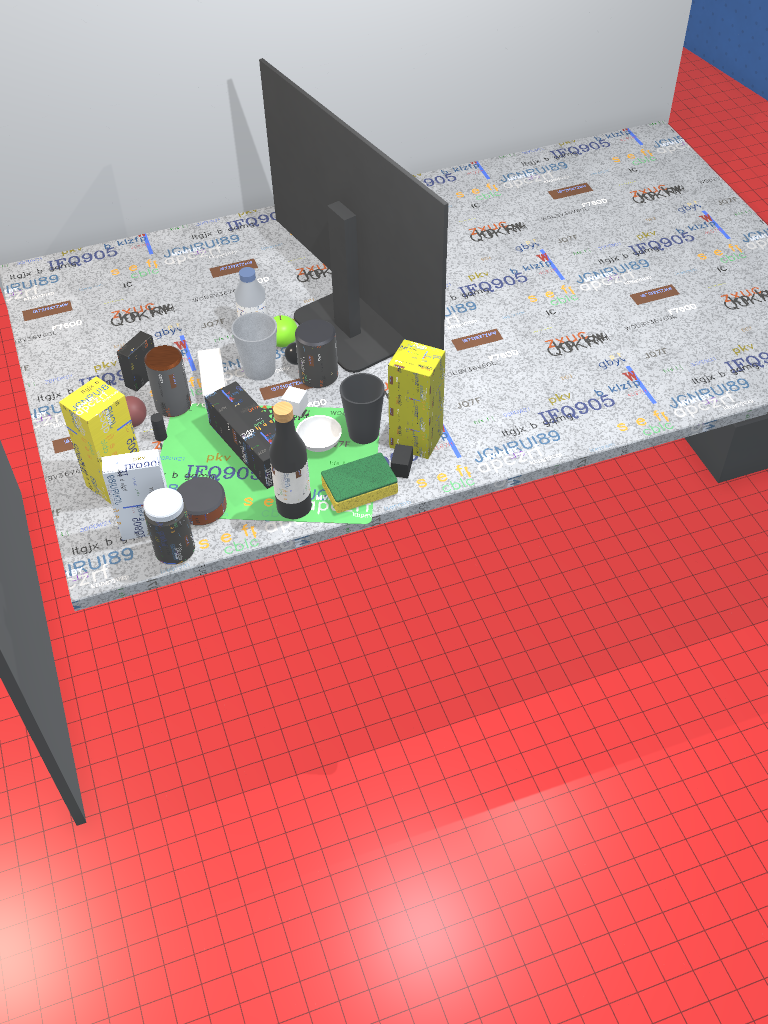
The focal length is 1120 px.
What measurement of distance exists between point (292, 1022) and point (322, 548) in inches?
42.98

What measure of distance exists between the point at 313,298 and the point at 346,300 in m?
0.179

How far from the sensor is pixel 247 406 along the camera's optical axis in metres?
1.967

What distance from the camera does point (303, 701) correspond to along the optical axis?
245.8cm

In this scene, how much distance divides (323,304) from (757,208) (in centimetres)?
198.3

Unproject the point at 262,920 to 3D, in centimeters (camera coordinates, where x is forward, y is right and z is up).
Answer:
(214.8, -23.2, -78.1)

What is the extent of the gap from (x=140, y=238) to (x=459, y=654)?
1147mm

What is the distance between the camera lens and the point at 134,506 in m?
1.810

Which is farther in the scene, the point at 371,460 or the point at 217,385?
the point at 217,385

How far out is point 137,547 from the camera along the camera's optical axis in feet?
6.096

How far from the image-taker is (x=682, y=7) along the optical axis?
2469 mm

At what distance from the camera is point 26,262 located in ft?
7.742

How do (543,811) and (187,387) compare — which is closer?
(187,387)

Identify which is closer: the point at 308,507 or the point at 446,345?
the point at 308,507

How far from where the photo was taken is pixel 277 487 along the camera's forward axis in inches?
72.52

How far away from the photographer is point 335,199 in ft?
6.620

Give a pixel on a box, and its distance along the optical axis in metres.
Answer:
(132, 488), 1.778 metres

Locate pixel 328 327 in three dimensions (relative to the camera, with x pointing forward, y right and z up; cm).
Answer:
(204.2, -10.1, 33.5)
